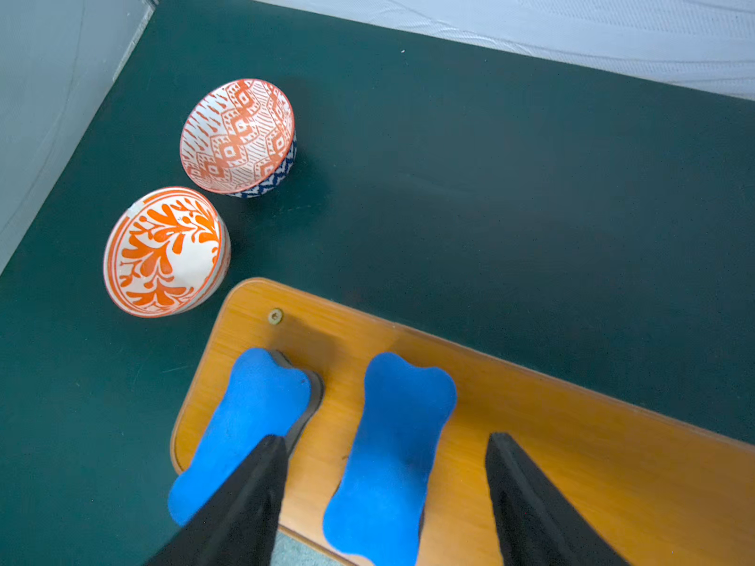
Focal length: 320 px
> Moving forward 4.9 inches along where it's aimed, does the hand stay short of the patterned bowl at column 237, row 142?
yes
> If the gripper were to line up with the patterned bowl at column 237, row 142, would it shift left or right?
left
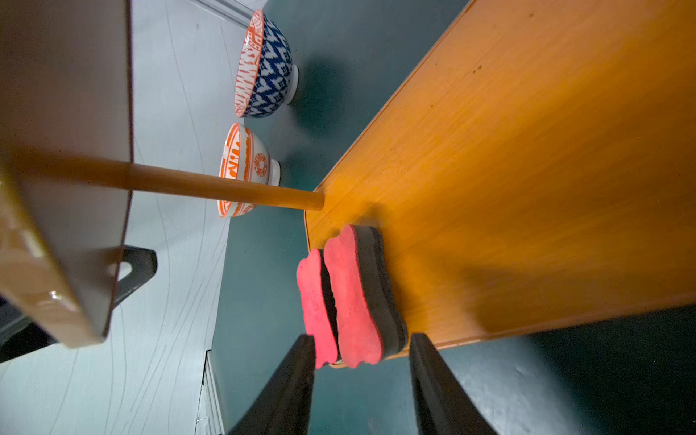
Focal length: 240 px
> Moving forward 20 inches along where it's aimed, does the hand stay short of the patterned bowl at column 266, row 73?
no
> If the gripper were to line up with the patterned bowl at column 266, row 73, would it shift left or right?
left
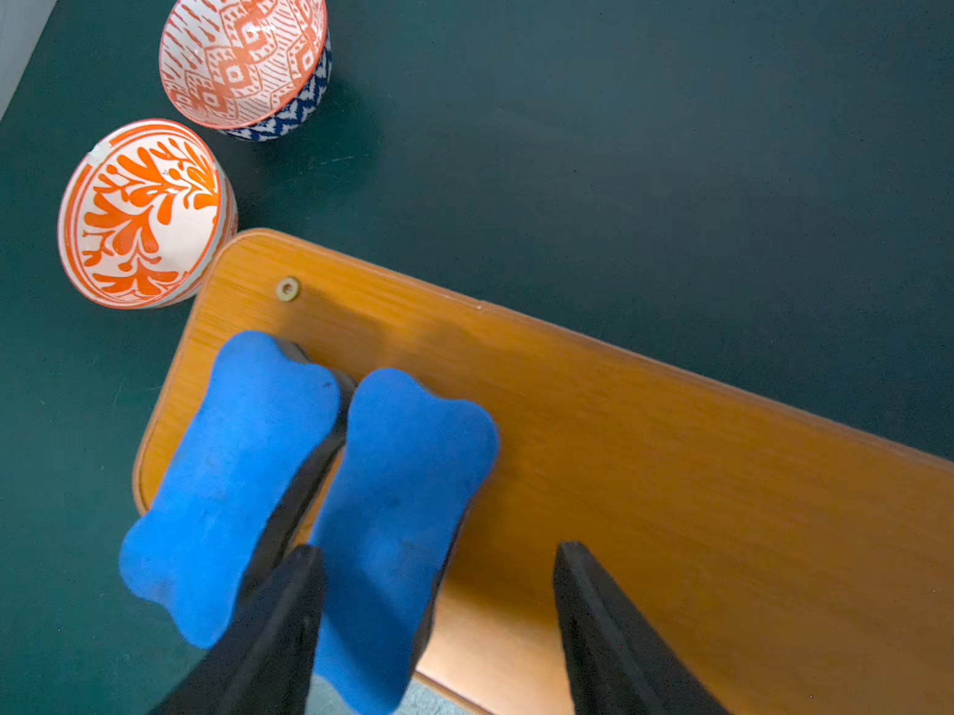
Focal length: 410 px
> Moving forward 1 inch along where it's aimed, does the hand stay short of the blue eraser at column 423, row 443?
no
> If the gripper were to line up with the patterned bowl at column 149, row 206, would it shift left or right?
left
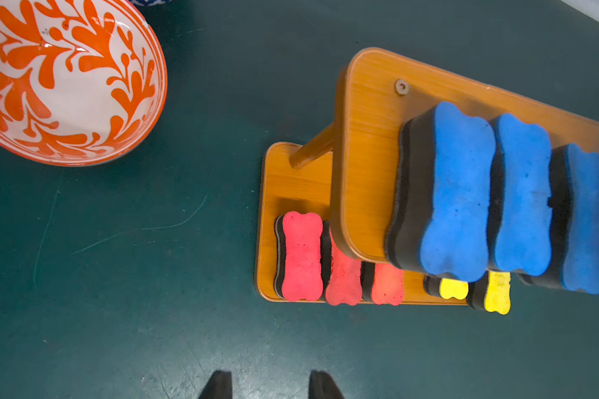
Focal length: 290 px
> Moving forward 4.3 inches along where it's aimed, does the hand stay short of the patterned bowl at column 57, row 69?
yes
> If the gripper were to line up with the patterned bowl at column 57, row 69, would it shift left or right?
left
